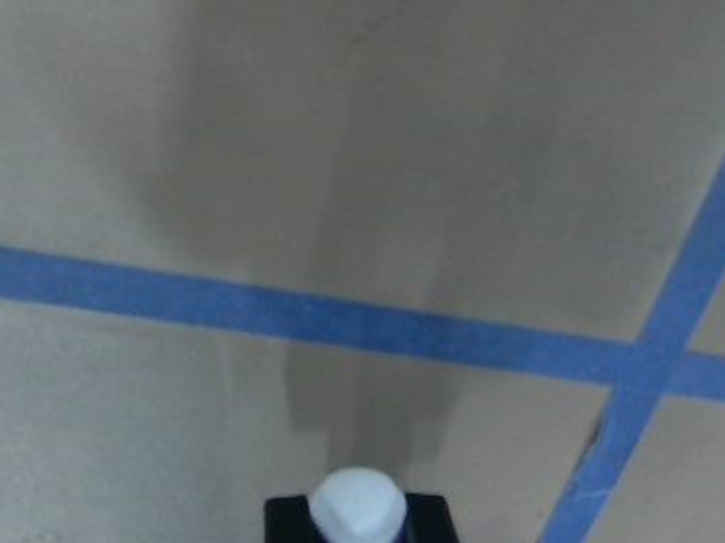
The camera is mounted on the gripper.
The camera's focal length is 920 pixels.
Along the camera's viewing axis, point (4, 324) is 16 cm out.
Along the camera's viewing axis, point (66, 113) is 14 cm out.
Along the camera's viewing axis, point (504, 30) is 15 cm out.
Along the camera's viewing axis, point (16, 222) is 15 cm out.
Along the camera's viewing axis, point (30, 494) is 18 cm out.
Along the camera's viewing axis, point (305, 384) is 18 cm out.
